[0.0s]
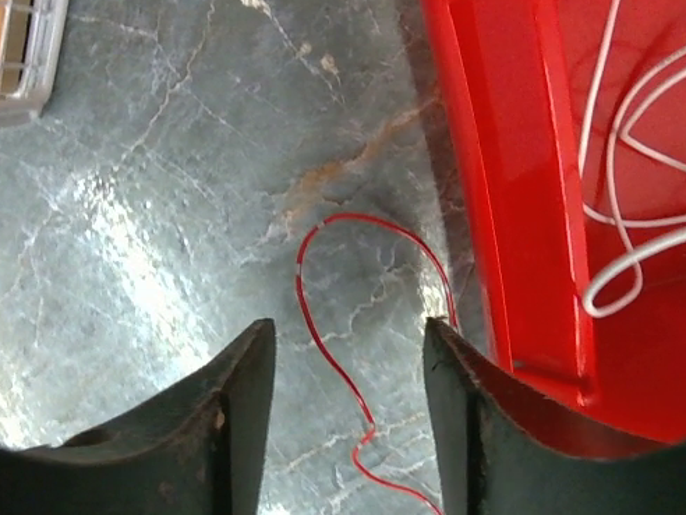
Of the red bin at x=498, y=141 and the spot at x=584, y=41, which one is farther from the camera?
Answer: spot at x=584, y=41
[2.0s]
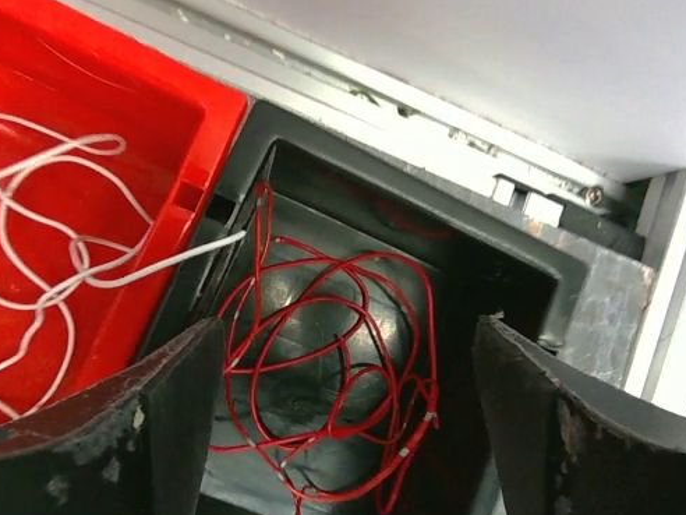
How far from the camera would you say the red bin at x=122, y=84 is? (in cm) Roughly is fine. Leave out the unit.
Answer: 17
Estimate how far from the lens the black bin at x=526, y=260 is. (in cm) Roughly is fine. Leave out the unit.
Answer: 17
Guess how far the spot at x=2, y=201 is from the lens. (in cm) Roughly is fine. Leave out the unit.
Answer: 22
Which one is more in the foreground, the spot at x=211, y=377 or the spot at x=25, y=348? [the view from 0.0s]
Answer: spot at x=211, y=377
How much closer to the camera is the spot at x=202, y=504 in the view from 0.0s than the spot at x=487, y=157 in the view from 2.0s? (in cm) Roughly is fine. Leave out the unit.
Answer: 23
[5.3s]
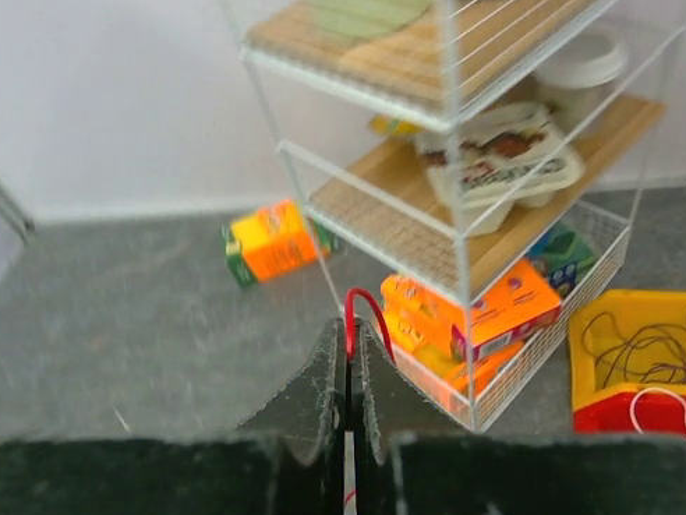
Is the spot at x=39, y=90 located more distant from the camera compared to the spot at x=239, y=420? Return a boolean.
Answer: true
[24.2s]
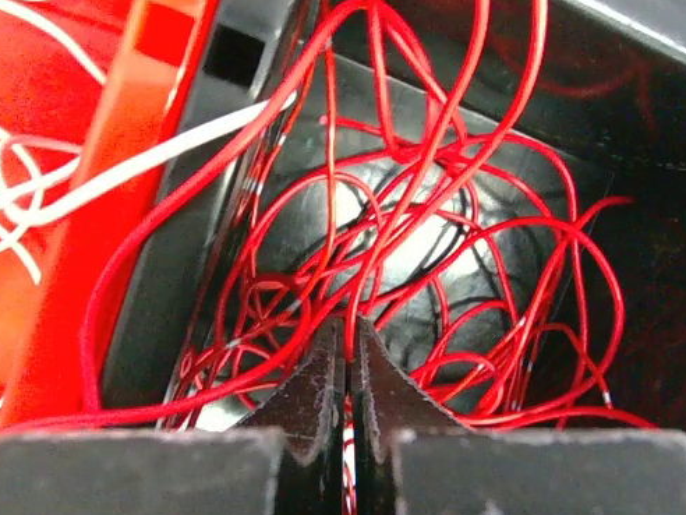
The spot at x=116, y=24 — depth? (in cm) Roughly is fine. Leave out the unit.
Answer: 14
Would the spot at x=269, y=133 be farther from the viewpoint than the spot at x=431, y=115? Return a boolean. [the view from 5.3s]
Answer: true
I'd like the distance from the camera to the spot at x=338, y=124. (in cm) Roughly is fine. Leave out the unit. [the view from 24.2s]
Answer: 15
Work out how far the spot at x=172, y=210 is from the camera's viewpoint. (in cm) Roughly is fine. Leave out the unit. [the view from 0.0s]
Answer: 16
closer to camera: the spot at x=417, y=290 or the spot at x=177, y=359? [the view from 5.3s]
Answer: spot at x=417, y=290
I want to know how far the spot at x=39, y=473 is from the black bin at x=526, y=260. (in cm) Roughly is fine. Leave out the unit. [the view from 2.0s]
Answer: 15
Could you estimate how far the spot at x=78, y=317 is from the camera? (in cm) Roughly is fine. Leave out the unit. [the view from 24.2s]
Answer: 8
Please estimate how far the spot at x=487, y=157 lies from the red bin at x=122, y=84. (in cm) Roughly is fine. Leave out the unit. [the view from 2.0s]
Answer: 20
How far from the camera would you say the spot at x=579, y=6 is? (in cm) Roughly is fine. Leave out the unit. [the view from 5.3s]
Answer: 33
